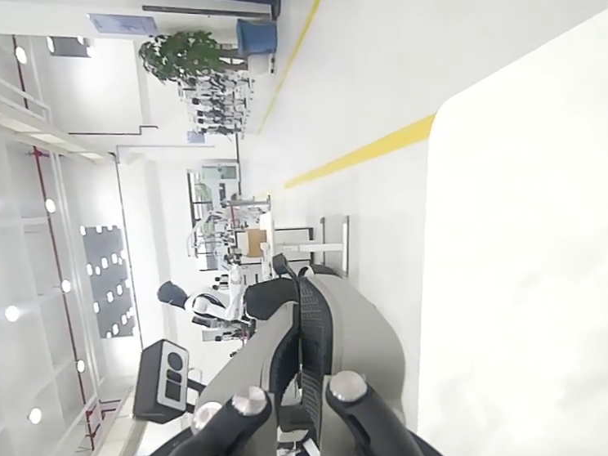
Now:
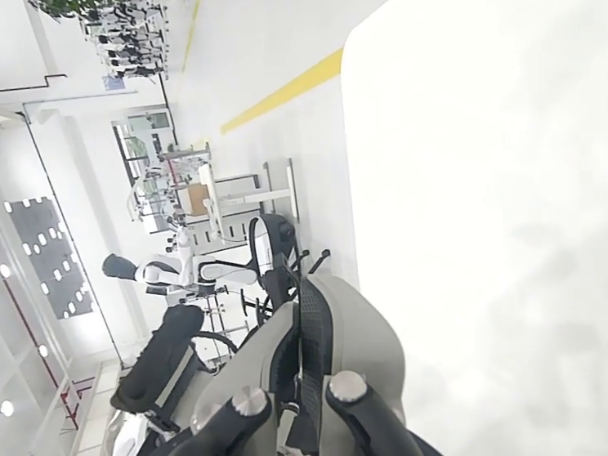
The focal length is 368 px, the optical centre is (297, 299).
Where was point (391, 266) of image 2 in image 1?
[461, 312]
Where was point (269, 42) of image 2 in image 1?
[342, 115]
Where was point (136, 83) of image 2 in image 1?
[215, 139]
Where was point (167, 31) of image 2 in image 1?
[250, 99]
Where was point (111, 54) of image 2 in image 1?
[199, 113]
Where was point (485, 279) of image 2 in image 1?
[571, 326]
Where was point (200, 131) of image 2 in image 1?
[264, 185]
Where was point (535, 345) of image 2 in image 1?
out of view
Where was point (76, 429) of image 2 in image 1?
[92, 449]
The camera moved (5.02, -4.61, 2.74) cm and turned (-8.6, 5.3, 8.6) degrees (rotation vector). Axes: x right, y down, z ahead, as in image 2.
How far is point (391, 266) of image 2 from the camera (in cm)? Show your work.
Match in image 1: (461, 312)
Lens distortion: small
With the camera's turn undone = (461, 312) rotated by (8.6, -5.3, -8.6) degrees = (419, 236)
Shift in y = 236 - 266 = -30 px
Pixels from centre = 236 - 299 = -63 px
Depth = (focal length * move down - pixels from centre * move ahead) / shift = (368 * (-4.61) - (-63) * 2.74) / (-30) = (-1696.48 - (-172.62)) / (-30) = -1523.86 / (-30) = 50.8 cm
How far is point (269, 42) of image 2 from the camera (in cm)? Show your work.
Match in image 1: (342, 115)
Lens distortion: small
With the camera's turn undone = (342, 115) rotated by (8.6, -5.3, -8.6) degrees = (276, 38)
Shift in x = 276 - 269 = 7 px, too small to triangulate
Estimated depth ~ 249.7 cm
